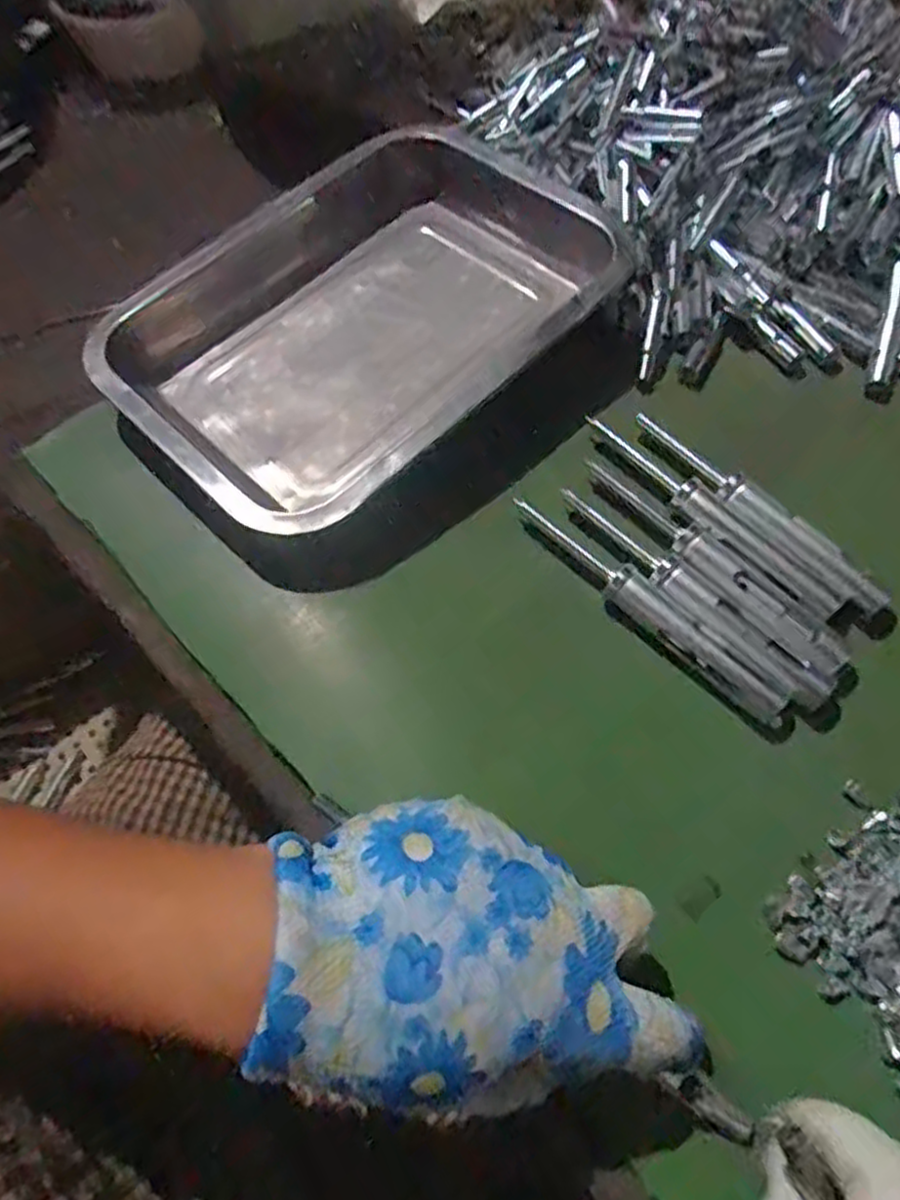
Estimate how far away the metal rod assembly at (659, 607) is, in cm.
33.1
